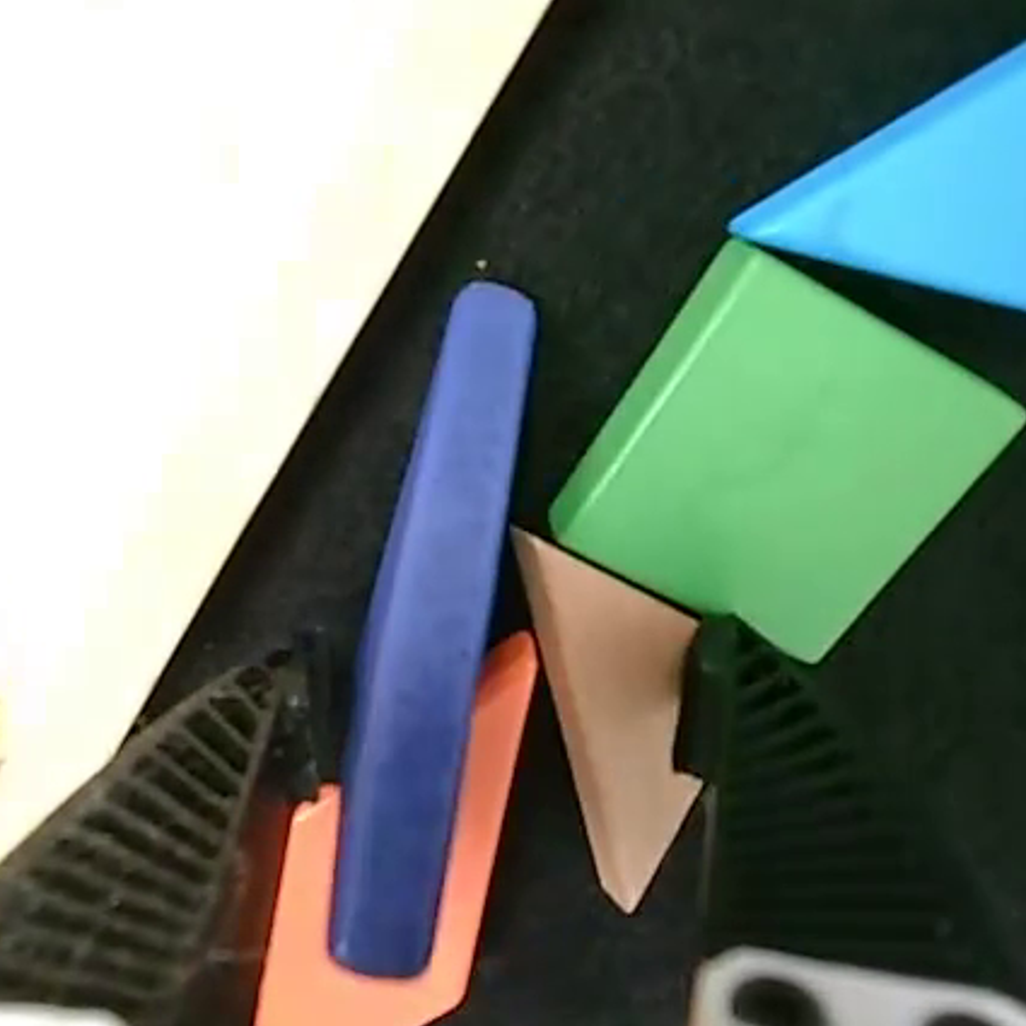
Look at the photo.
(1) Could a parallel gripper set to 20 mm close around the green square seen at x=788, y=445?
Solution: No.
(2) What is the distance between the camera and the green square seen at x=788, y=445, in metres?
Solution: 0.112 m.
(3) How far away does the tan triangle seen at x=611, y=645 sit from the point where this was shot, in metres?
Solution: 0.121 m.
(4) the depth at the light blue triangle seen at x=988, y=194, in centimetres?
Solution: 10.3 cm.
